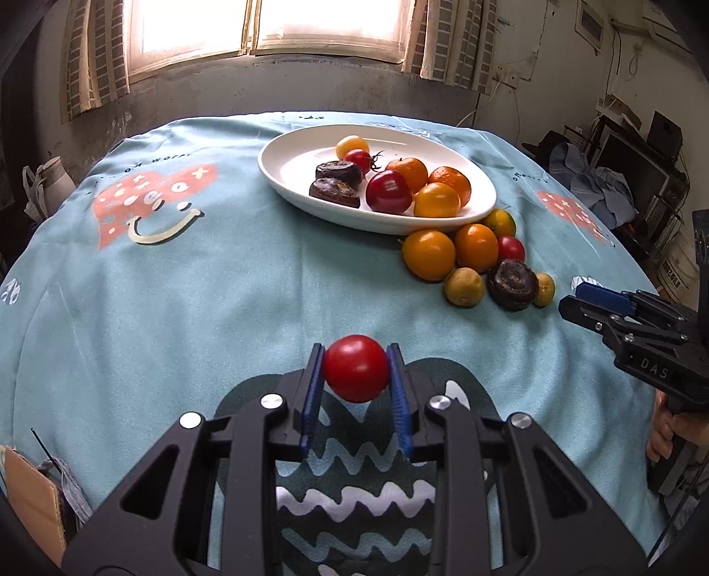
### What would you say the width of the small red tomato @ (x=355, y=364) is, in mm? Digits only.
26

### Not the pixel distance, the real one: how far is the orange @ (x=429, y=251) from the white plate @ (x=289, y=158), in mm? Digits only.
205

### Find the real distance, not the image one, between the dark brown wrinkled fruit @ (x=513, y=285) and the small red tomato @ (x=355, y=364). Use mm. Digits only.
145

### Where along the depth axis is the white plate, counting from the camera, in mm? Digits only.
287

